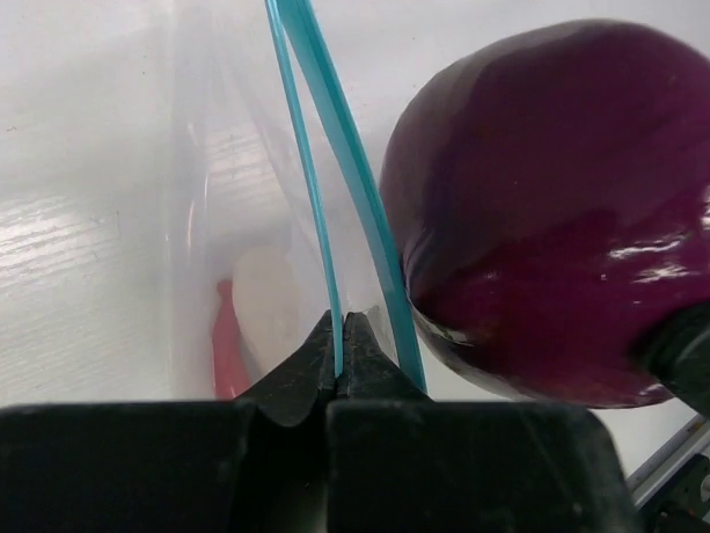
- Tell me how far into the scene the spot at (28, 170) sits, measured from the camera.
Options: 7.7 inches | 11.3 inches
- 7.7 inches
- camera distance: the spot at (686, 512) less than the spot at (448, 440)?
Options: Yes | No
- No
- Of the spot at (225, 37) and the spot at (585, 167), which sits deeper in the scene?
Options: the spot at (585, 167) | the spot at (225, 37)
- the spot at (225, 37)
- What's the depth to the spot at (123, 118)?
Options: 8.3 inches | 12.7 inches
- 8.3 inches
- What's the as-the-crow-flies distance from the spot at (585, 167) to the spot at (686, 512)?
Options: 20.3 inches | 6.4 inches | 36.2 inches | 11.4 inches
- 20.3 inches
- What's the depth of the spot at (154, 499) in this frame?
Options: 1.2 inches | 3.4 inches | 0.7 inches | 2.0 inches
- 1.2 inches
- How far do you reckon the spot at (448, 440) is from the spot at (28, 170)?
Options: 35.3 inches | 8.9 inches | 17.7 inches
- 8.9 inches
